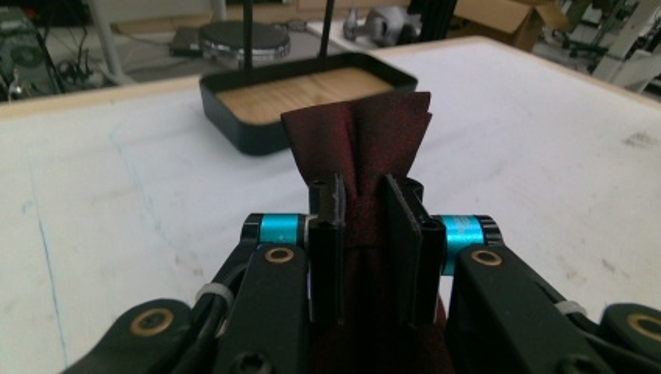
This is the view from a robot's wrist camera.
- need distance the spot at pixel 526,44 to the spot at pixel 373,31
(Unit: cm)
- 97.6 cm
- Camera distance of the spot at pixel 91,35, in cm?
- 207.6 cm
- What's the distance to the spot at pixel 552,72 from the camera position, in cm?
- 52.4 cm
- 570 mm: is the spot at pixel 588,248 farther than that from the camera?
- No
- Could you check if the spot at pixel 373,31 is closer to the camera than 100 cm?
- No
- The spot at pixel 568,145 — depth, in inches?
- 13.5 in
